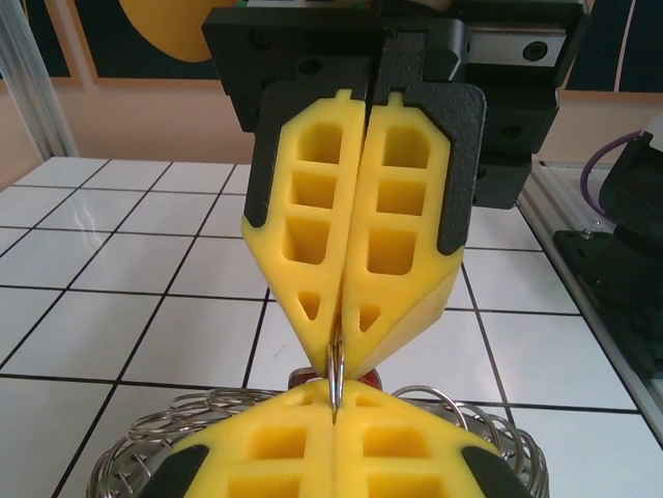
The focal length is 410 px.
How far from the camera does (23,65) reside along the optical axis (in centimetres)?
60.1

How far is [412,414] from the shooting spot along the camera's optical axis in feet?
0.243

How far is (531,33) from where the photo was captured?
10.9 cm

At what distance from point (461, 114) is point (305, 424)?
0.074 meters

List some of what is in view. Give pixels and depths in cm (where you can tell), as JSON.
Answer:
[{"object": "keyring", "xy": [510, 449]}, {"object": "table", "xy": [125, 312], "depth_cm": 37.8}]

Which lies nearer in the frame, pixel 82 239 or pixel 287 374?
pixel 287 374

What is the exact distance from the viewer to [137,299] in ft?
1.287

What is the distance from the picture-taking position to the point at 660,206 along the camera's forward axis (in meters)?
0.312

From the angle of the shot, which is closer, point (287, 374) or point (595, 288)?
point (287, 374)

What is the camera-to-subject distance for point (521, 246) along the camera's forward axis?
471 millimetres

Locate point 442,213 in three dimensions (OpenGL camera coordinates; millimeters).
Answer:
(25, 8, -90)

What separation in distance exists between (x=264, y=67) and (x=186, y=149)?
0.618 m

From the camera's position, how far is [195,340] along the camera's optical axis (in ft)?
1.160

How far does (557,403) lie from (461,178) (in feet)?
0.960

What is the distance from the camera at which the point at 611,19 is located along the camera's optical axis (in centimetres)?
53.9

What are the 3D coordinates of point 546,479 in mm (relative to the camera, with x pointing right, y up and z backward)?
(137, -144, -256)

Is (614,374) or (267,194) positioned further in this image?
(614,374)

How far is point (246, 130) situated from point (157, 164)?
21.36 inches
